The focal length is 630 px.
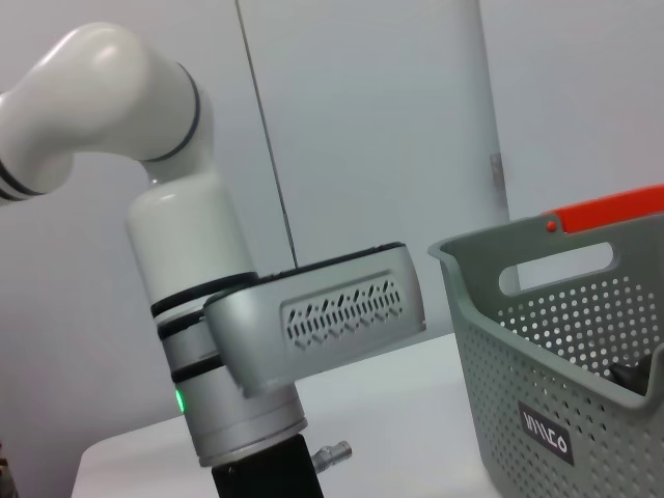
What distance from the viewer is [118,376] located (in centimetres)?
79.3

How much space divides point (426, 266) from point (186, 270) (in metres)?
0.549

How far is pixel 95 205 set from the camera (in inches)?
29.50

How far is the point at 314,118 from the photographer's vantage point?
782 mm

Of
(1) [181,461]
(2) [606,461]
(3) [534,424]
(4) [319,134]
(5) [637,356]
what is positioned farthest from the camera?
(4) [319,134]

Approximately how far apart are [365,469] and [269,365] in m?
0.310

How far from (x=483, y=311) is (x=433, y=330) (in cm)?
33.4

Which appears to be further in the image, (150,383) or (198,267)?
(150,383)

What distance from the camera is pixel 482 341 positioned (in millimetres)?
434

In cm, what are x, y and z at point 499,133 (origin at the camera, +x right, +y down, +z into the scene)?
(20.8, -15.3, 81.4)

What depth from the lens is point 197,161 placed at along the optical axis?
387mm

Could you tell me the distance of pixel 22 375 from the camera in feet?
2.513

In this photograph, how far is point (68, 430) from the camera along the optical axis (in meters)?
0.790

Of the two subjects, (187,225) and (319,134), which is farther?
(319,134)

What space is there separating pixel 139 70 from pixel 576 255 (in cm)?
67.0

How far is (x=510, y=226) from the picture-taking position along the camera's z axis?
1.788 ft

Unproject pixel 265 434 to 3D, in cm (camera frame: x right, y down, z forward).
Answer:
(-3.8, 9.6, 33.3)

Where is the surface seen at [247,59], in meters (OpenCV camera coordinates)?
(-0.107, -0.228, 0.749)

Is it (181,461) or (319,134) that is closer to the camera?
(181,461)

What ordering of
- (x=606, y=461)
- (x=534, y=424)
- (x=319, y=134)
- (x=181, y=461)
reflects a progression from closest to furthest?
1. (x=606, y=461)
2. (x=534, y=424)
3. (x=181, y=461)
4. (x=319, y=134)

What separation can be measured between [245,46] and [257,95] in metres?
0.058

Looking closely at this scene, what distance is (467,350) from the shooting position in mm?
474

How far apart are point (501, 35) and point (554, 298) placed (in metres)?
0.369
